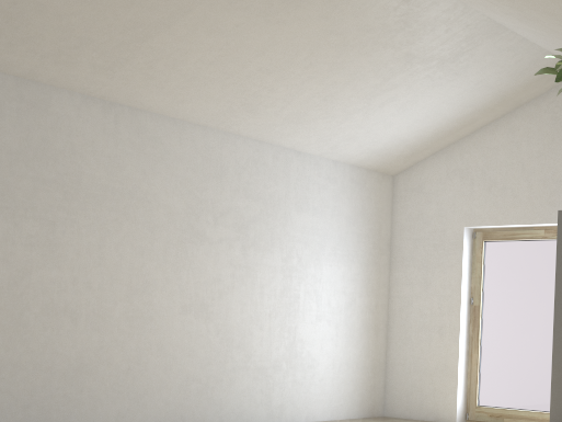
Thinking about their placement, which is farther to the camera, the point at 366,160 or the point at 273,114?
the point at 366,160

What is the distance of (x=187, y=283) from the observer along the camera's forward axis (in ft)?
29.1

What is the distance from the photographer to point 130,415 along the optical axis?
8327mm

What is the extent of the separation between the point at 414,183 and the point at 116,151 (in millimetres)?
3890

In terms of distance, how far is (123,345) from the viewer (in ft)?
27.3

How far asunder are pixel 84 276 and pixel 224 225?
1.61m

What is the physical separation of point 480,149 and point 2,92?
199 inches

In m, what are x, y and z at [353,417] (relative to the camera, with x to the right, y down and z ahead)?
(0.78, 2.26, 10.51)

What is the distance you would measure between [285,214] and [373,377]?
7.46 feet

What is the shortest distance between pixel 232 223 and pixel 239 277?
1.71ft

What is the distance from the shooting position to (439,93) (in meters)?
9.55

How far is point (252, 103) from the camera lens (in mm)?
8931

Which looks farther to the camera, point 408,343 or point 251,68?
point 408,343

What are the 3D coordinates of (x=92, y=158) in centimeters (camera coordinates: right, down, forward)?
(-150, -41, 822)

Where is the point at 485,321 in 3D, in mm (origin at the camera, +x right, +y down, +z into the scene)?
(2230, 1196, 10408)

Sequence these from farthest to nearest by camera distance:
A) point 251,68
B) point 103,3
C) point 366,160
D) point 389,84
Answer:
1. point 366,160
2. point 389,84
3. point 251,68
4. point 103,3

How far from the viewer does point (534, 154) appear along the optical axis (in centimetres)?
1004

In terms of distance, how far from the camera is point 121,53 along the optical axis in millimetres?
7764

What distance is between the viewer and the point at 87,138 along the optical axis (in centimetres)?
820

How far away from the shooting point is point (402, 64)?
8.85 meters

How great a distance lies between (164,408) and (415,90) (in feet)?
12.4

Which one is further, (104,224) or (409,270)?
(409,270)

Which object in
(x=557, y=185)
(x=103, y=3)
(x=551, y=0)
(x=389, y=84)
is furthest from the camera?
(x=557, y=185)
